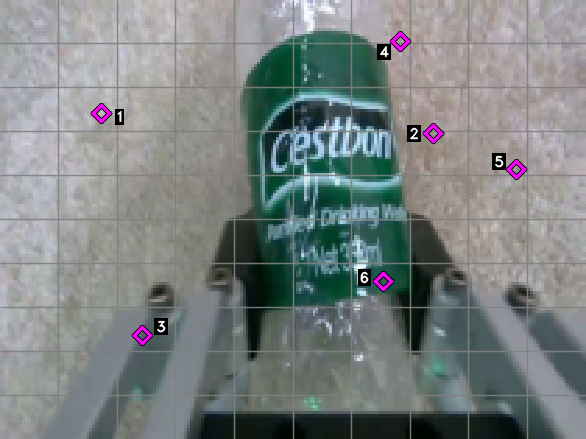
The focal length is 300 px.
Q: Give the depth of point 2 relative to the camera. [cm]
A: 14.0 centimetres
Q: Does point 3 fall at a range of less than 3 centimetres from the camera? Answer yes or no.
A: no
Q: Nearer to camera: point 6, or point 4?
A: point 6
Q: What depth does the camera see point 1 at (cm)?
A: 13.9 centimetres
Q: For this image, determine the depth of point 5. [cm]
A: 13.9 centimetres
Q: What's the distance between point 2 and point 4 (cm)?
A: 3.9 centimetres
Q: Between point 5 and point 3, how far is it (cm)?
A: 16.2 centimetres
